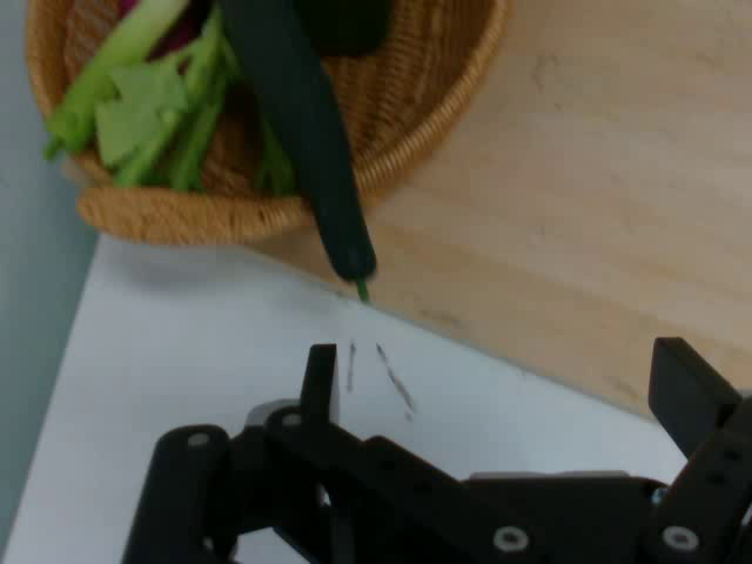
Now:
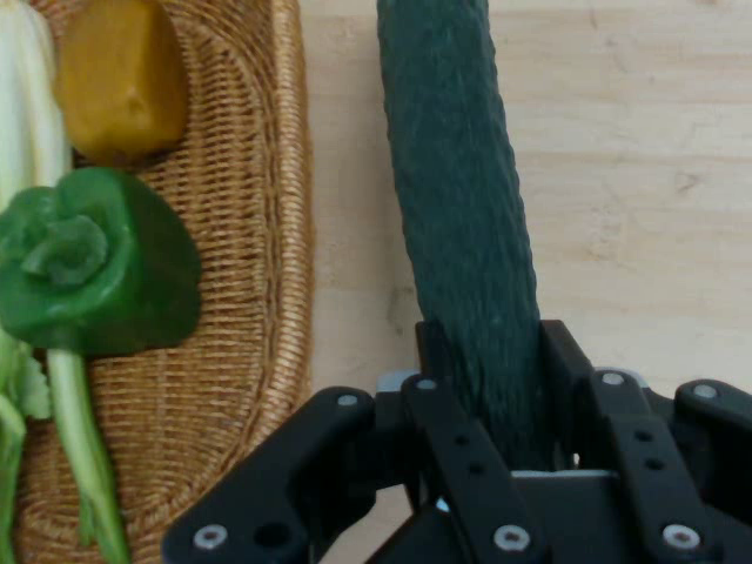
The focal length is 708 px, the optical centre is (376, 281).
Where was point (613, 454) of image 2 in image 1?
on the gripper
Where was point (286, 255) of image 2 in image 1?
out of view
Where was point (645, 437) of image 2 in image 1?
on the gripper
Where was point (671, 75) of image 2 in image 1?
out of view
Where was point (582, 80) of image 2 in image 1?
out of view
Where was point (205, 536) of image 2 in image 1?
on the gripper
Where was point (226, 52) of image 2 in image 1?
out of view
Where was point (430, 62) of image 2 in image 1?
out of view
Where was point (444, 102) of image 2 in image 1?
out of view
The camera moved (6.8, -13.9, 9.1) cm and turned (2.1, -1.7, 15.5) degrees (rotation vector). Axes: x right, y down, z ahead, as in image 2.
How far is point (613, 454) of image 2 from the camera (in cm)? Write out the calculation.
Same point in image 1: it moves with the camera, so can't triangulate
Estimated depth ≈ 11.6 cm
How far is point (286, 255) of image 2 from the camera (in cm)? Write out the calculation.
Same point in image 1: out of view, so can't triangulate
Estimated depth ≈ 25.6 cm
